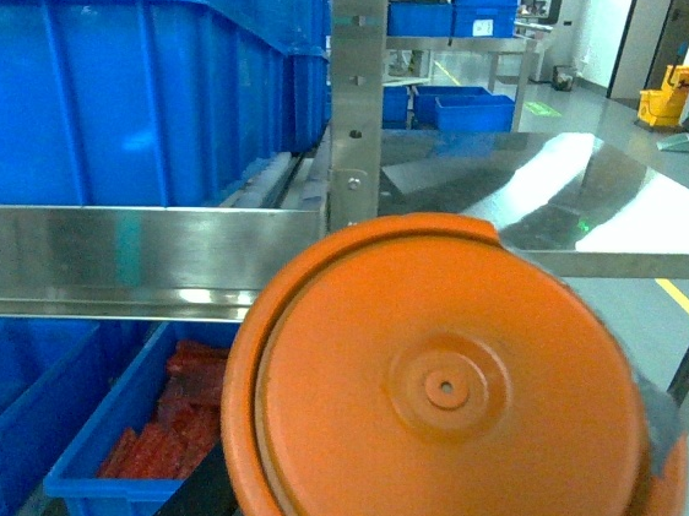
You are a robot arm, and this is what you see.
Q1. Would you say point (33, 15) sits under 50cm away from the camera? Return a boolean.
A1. True

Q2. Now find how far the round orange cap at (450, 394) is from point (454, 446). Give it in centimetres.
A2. 0.8cm

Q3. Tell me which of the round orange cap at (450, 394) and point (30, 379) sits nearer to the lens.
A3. The round orange cap at (450, 394)

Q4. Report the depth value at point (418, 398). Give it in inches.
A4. 2.9in

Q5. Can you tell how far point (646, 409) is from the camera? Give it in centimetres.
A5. 7.3cm

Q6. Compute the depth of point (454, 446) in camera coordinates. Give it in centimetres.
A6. 7.2cm

